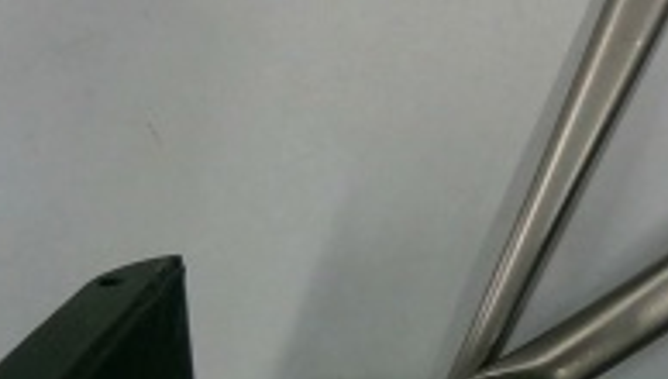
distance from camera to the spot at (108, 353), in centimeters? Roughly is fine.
Roughly 8cm

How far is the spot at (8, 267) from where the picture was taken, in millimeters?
Roughly 144mm

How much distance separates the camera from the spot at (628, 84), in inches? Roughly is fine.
Roughly 5in

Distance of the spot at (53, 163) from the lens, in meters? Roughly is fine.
Roughly 0.15m

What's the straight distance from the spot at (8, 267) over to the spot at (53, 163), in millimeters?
Roughly 21mm

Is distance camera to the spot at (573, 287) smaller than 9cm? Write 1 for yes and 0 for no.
0

